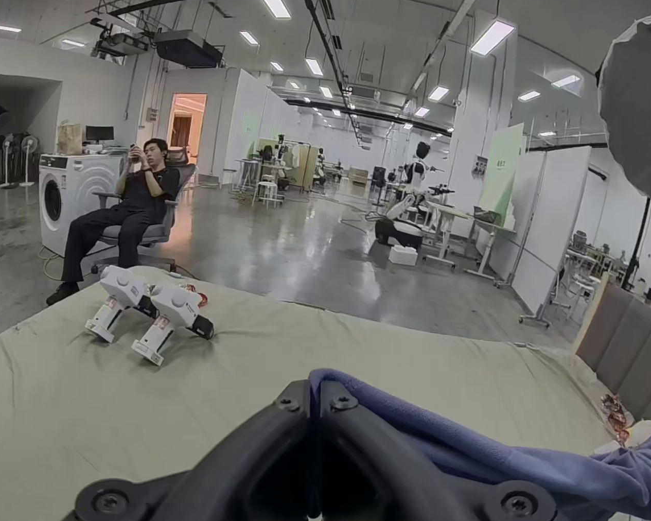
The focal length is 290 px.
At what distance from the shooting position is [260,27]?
5.206 metres

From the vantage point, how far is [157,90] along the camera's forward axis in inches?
225.23

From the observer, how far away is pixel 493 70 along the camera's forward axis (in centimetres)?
454.8

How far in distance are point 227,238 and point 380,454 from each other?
336.0cm

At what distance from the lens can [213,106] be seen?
233.63 inches

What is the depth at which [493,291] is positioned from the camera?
10.301 ft

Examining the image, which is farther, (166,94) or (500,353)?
(166,94)

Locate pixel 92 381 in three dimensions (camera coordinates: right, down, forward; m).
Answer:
(-0.522, 0.276, 0.482)

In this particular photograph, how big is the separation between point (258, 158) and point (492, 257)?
4981 millimetres

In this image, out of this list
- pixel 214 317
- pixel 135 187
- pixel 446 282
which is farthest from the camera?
pixel 446 282

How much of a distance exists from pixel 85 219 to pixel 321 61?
6.882 metres

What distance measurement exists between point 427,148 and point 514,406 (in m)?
3.871

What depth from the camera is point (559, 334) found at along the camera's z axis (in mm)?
2248

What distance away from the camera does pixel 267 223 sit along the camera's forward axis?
4.129 metres

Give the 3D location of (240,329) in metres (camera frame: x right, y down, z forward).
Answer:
(-0.254, 0.206, 0.833)

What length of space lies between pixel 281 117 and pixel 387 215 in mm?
4244

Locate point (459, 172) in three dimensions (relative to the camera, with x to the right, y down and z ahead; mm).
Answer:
(2641, -1714, 5206)

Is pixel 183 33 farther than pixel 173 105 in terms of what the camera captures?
No

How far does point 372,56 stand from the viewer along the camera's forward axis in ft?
19.752

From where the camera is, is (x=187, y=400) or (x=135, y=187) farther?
(x=135, y=187)

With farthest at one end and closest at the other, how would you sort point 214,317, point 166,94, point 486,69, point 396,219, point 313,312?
point 166,94
point 486,69
point 396,219
point 313,312
point 214,317

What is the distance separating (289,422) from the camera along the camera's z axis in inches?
3.07

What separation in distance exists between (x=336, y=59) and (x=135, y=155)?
6.421m
